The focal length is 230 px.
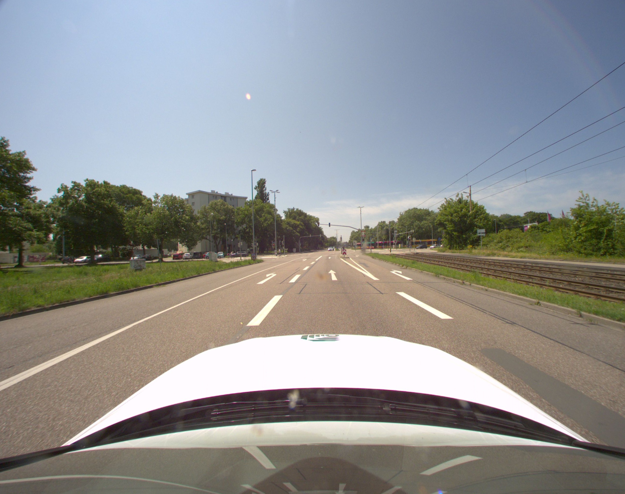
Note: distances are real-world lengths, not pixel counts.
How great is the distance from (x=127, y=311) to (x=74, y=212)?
42463 mm

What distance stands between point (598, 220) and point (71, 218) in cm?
6034

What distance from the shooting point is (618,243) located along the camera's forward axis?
1761 centimetres

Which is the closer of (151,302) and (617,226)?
(151,302)

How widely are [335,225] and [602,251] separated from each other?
35915 mm

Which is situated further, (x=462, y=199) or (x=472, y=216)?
(x=462, y=199)

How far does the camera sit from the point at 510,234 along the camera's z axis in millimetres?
30913

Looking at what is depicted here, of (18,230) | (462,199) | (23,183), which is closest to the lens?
(23,183)

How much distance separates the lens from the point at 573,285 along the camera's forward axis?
9.07 metres

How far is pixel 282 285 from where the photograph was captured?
385 inches

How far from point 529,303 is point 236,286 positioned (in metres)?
10.1

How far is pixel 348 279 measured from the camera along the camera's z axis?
36.4 feet

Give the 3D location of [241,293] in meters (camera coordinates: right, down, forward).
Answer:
(-2.74, 1.71, 8.53)

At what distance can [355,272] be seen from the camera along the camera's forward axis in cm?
1436

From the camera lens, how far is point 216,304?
686 cm

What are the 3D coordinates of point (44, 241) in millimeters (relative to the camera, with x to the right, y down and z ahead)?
(-35739, -543, 30654)

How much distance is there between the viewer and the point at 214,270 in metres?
18.3

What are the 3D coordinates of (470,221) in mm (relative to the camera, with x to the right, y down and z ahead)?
(25357, -3916, 38656)

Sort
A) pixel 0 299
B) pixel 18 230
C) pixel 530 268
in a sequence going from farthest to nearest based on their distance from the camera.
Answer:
pixel 18 230 > pixel 530 268 > pixel 0 299

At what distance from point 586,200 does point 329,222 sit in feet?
116

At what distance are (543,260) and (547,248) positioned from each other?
7.62 meters

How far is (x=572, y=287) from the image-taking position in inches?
344

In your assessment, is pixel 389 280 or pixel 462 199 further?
pixel 462 199
